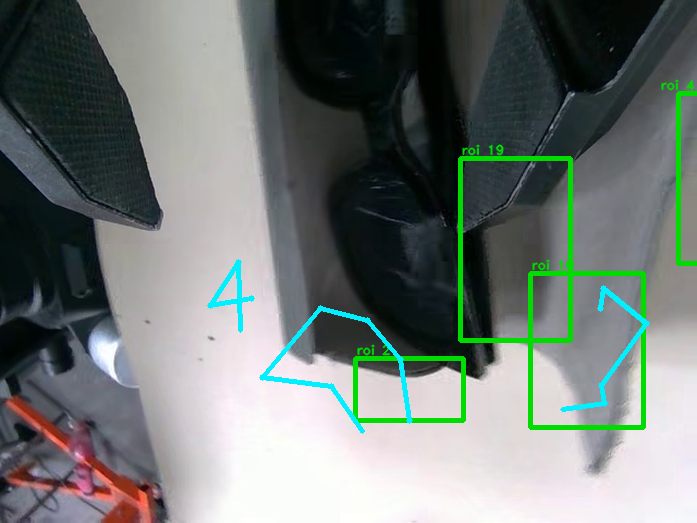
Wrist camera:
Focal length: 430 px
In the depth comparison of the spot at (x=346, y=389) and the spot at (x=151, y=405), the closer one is the spot at (x=346, y=389).
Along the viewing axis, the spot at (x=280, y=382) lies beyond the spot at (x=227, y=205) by 1 inch.
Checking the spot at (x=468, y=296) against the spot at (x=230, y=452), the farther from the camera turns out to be the spot at (x=230, y=452).
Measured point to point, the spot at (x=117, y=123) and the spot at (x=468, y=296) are 3 inches apart.
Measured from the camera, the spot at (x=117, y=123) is 3 inches away.
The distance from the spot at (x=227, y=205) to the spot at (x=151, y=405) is 6 inches.
